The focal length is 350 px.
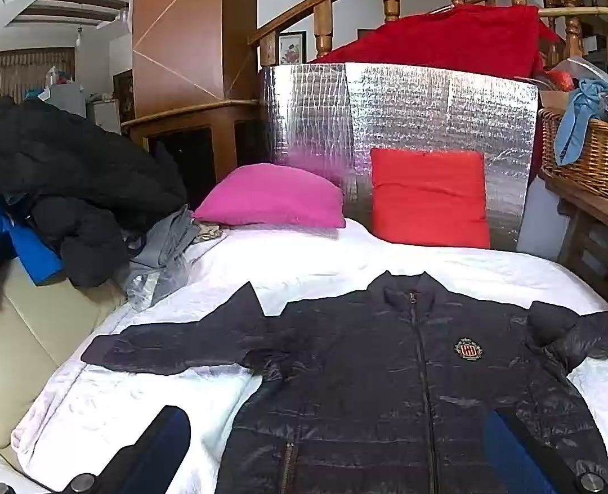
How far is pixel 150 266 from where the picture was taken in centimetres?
75.6

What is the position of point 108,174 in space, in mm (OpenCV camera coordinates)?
(-446, -184, 694)

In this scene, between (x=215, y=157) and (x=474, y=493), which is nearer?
(x=474, y=493)

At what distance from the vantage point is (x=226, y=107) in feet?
3.457

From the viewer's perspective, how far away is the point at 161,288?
30.44 inches

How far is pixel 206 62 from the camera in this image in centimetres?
99.3

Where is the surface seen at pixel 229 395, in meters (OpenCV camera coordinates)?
(-0.109, 0.208, 0.454)

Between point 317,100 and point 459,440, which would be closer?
point 459,440

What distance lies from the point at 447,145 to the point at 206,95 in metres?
0.824

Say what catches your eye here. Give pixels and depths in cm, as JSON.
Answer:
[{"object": "white sheet", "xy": [123, 412], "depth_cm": 44.4}, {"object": "red cushion", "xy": [427, 198], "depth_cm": 105.5}, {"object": "pink pillow", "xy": [275, 198], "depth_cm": 87.5}, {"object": "dark navy quilted jacket", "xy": [393, 429], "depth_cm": 36.5}]

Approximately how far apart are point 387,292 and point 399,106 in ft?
2.490

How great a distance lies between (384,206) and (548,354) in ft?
2.389

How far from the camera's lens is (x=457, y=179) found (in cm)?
105.5

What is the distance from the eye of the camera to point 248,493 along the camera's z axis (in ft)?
1.000

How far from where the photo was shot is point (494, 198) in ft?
3.644

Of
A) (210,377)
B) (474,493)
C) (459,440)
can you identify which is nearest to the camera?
(474,493)

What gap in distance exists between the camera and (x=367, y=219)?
45.96 inches

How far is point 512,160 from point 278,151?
843 mm
